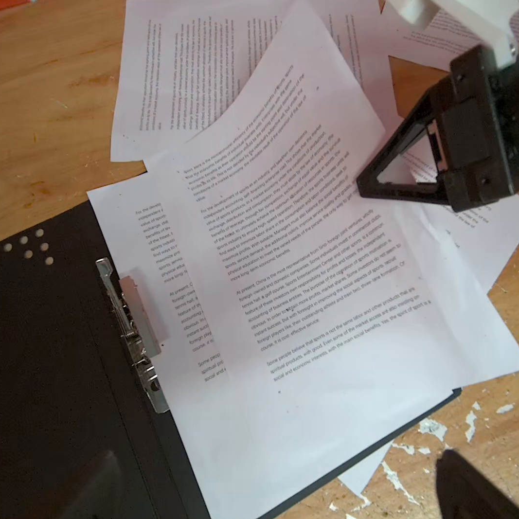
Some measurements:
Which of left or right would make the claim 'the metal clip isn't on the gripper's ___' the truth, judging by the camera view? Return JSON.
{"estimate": "right"}
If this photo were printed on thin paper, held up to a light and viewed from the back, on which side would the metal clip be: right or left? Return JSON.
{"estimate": "right"}
